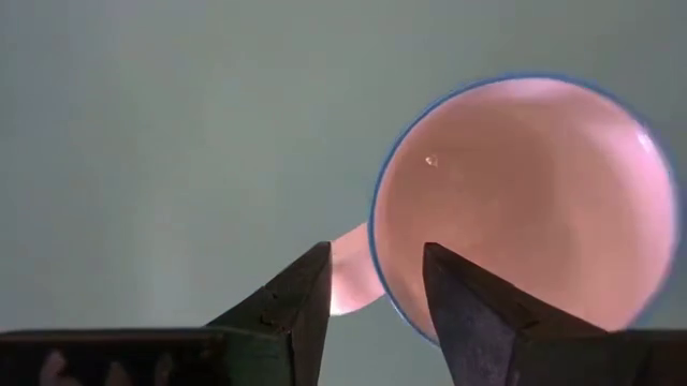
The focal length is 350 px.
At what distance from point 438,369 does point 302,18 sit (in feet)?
0.71

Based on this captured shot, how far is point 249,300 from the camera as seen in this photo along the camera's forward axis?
68mm

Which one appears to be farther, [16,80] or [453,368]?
[16,80]

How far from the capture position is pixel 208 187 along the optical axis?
0.21 meters

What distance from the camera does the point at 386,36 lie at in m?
0.19

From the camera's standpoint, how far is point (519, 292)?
0.07 meters

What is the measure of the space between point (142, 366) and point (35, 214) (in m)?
0.25

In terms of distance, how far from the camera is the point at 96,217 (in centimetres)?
21.5

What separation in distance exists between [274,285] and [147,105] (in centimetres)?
18.0

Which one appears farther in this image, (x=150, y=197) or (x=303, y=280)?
(x=150, y=197)

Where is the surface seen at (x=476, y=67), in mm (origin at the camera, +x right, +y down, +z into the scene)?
(69, -69, 185)

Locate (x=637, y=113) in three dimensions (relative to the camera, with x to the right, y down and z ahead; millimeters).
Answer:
(151, -44, 178)

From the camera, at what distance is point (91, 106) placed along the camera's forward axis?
206 mm

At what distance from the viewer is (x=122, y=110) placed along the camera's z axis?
0.20m

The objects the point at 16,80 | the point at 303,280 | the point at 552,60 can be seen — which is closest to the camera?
the point at 303,280

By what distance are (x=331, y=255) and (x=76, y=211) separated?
0.20 meters

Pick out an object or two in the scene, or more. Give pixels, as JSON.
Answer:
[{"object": "handle", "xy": [348, 281]}]

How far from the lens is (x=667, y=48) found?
176 millimetres
